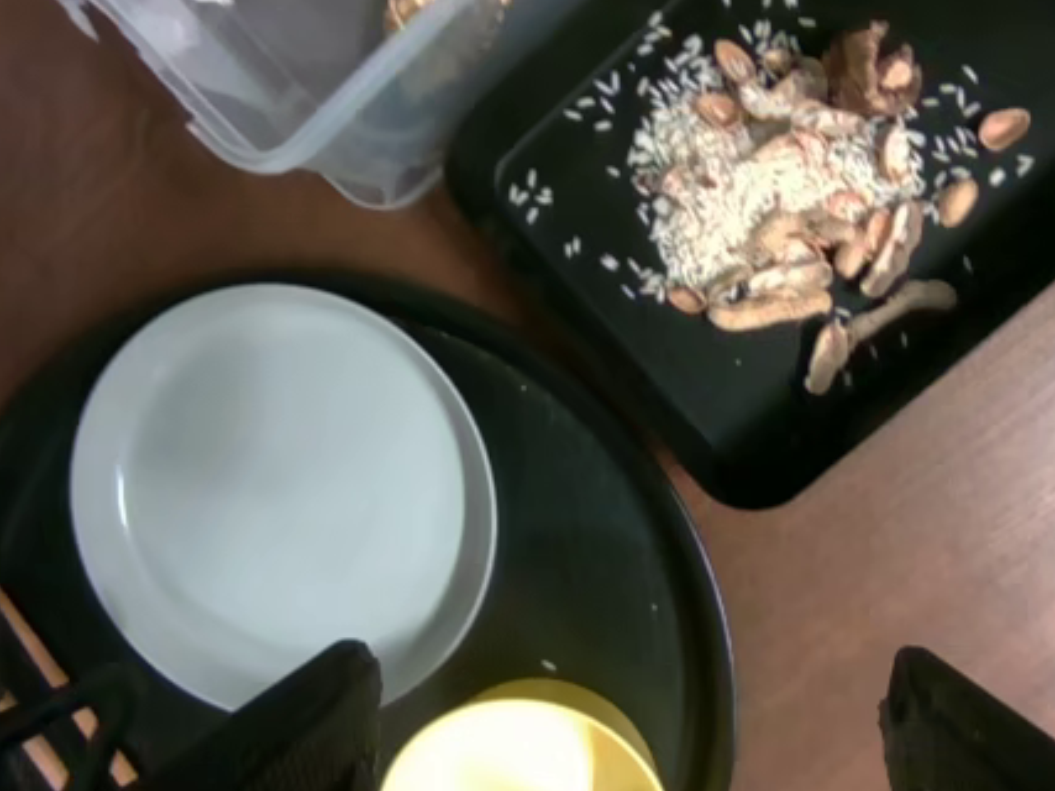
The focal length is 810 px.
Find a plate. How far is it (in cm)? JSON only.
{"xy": [282, 493], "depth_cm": 35.1}
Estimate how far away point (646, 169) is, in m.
0.324
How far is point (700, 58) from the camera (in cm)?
31.9
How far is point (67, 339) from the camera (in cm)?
36.1
